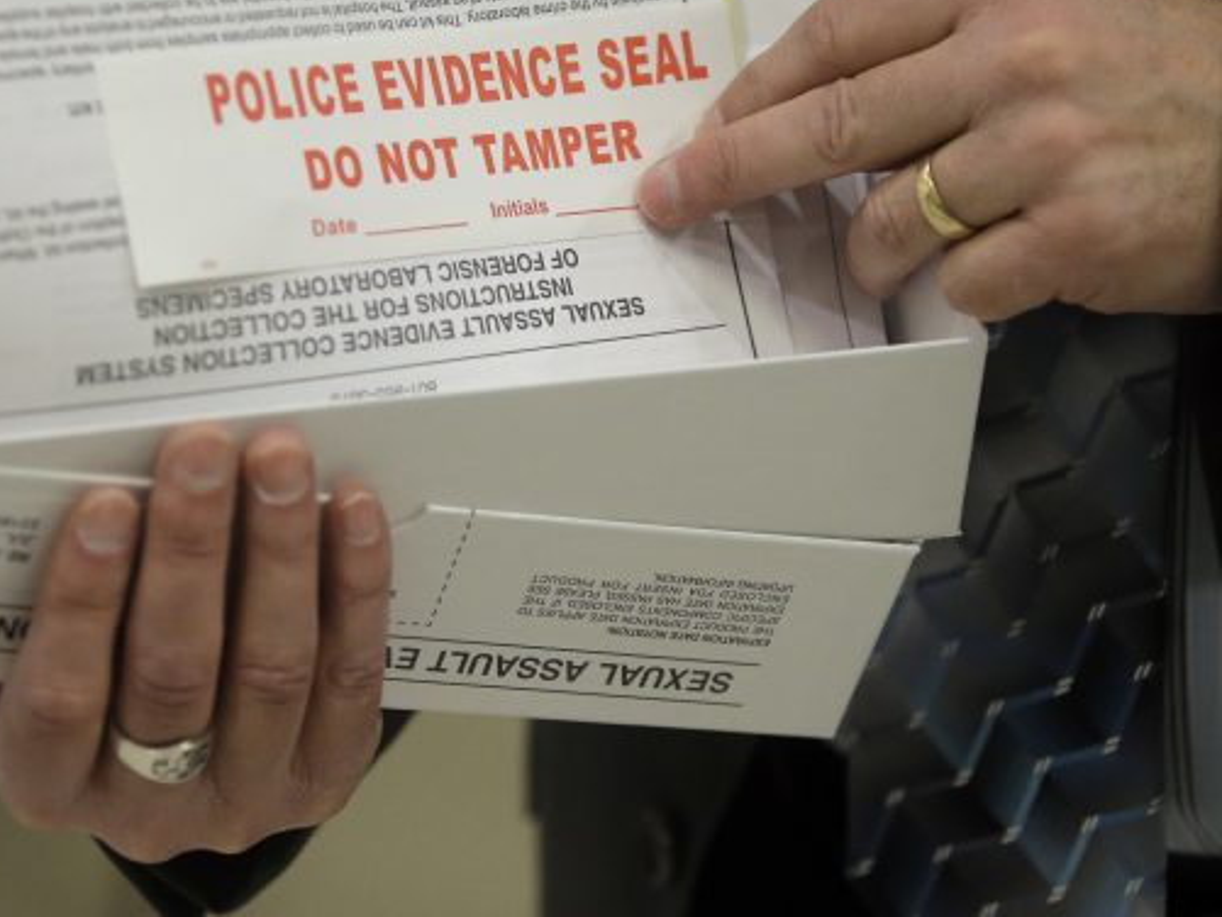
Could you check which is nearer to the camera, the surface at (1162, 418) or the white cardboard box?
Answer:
The white cardboard box.
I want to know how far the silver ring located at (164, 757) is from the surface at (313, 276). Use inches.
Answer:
4.4 in.
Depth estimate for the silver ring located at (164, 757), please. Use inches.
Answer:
19.5 in.
